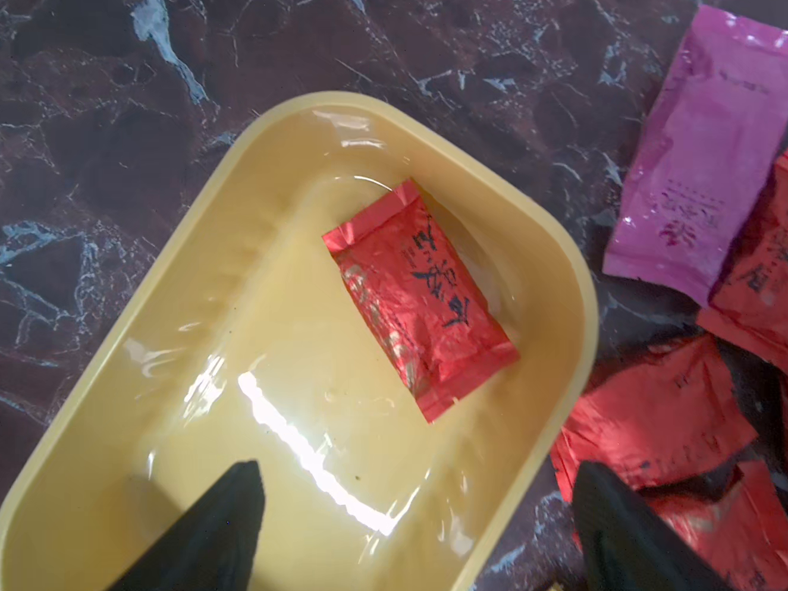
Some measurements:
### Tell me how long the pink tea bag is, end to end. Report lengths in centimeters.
13.3cm

